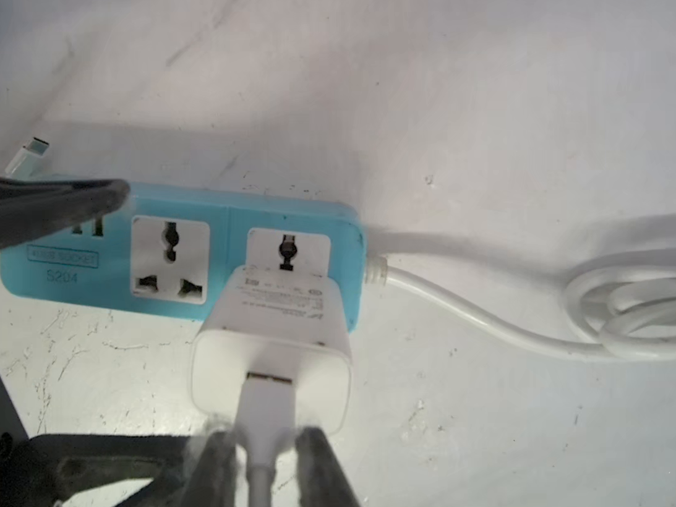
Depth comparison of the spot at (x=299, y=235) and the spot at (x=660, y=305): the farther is the spot at (x=660, y=305).
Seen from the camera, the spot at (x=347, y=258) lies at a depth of 6.6 in.
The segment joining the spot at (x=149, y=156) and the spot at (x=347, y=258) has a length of 4.1 in.
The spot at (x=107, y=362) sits 8.1 in from the camera.
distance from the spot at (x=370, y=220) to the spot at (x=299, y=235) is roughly 1.9 in
